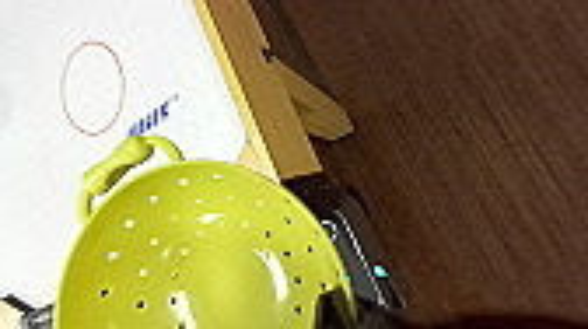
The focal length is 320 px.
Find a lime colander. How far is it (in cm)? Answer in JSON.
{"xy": [204, 253], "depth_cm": 17.3}
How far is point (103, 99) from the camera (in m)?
0.401
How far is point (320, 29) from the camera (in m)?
1.047
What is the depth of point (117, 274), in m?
0.158
